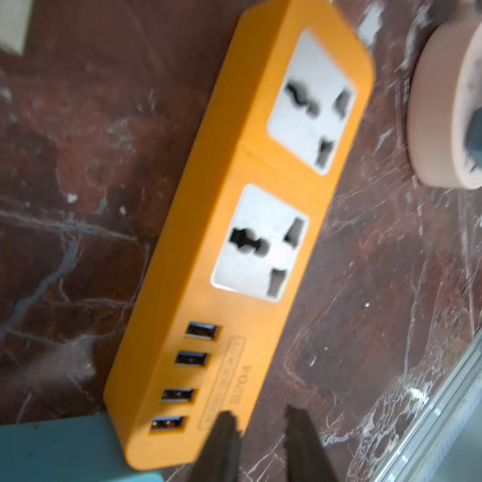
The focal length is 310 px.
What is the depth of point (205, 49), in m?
0.114
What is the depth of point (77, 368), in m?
0.111
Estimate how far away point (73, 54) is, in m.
0.091
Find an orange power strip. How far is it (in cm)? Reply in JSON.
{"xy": [293, 86], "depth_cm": 10.5}
